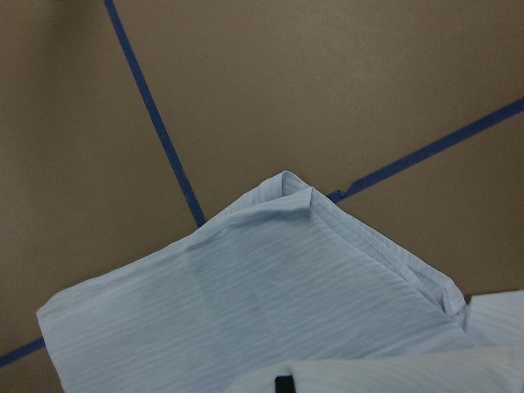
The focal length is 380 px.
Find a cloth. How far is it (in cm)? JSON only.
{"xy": [284, 278], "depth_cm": 31.1}
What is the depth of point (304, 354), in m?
0.298
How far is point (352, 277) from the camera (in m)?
0.300
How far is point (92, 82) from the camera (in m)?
0.393
